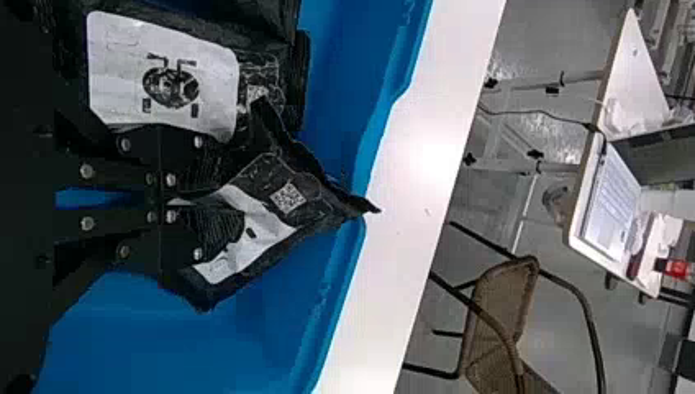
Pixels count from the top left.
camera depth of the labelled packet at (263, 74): 8 in
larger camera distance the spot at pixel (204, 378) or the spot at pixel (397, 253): The spot at pixel (397, 253)
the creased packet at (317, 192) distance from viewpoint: 7 in
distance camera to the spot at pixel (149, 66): 7 in
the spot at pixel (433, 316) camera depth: 69 in
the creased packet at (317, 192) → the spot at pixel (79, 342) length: 5 in
